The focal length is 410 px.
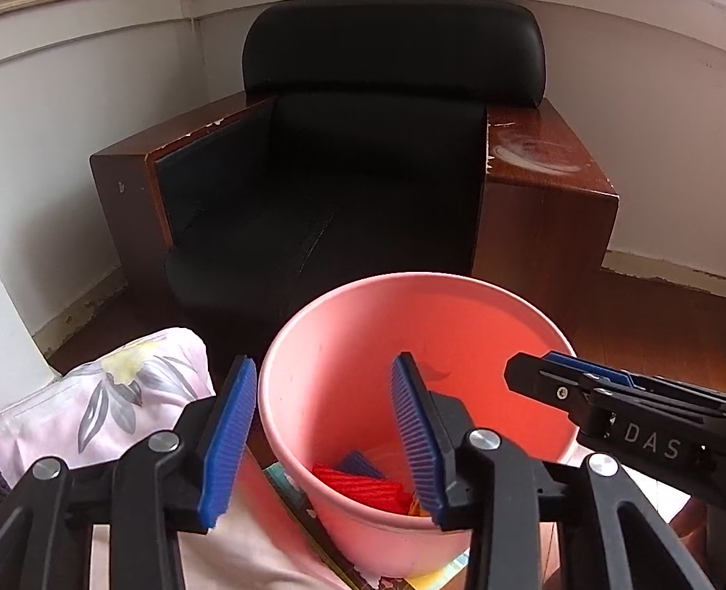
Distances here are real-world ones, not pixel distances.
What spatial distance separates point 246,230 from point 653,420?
2.416 feet

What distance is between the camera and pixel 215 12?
107.7 centimetres

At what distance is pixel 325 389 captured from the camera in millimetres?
355

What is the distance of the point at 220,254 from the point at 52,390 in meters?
0.459

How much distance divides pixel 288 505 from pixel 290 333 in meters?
0.242

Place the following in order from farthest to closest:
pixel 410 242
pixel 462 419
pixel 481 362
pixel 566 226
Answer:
pixel 410 242 > pixel 566 226 > pixel 481 362 > pixel 462 419

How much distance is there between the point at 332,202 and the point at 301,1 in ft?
2.156

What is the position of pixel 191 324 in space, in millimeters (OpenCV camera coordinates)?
(-334, 61, 745)

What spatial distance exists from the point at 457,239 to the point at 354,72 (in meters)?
0.529

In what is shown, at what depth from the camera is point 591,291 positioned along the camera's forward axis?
49.8 centimetres

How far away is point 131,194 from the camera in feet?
2.127

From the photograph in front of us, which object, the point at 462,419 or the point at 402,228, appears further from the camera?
the point at 402,228

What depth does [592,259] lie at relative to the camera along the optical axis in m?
0.470

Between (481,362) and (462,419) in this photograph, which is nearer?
(462,419)

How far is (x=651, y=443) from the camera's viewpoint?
92 mm

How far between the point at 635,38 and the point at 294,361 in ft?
3.859

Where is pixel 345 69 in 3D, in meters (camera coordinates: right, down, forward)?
(-0.035, -0.564, 0.912)

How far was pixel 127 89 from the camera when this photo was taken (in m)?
0.992

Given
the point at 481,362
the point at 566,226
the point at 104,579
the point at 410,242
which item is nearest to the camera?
the point at 104,579

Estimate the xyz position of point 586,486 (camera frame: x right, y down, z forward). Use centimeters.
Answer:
(4.7, 4.0, 6.9)

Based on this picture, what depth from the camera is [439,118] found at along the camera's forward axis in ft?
2.811

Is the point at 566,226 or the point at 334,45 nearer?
the point at 566,226

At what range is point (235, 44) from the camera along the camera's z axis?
117.5 cm
